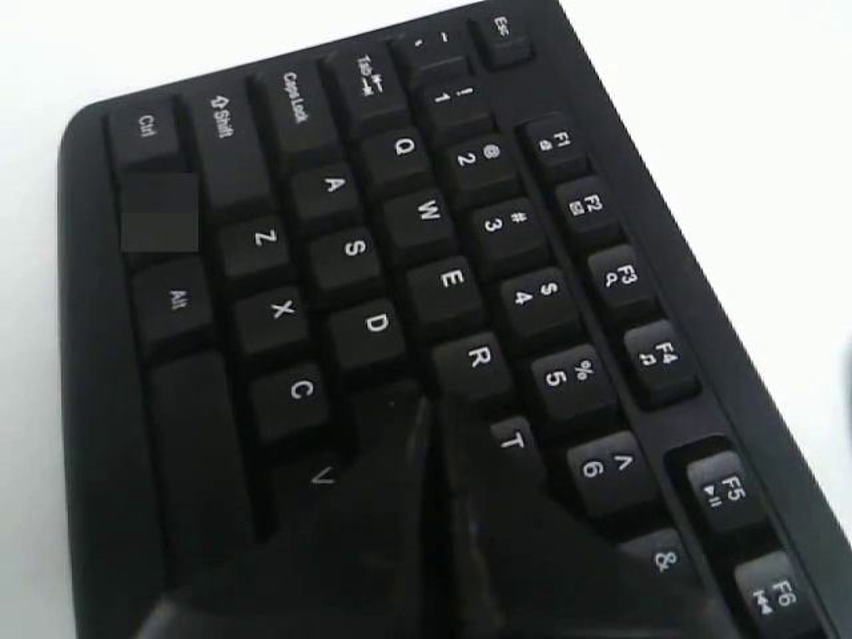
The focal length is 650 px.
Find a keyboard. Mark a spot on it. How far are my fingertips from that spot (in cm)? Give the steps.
Where the fingertips would meet: pixel (433, 477), depth ~ 12.0 cm
Keyboard: pixel (317, 233), depth ~ 15.1 cm
Forward = object depth - fingertip depth = 15.1 - 12.0 = 3.1 cm
Right of the fingertips ~ -2.6 cm
Down from the fingertips ~ -4.7 cm
Total distance = sqrt(forward**2 + right**2 + down**2) = sqrt(3.1**2 + (-2.6)**2 + (-4.7)**2) = 6.2 cm
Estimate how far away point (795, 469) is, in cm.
12.8
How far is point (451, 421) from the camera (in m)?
0.102
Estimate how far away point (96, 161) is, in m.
0.163
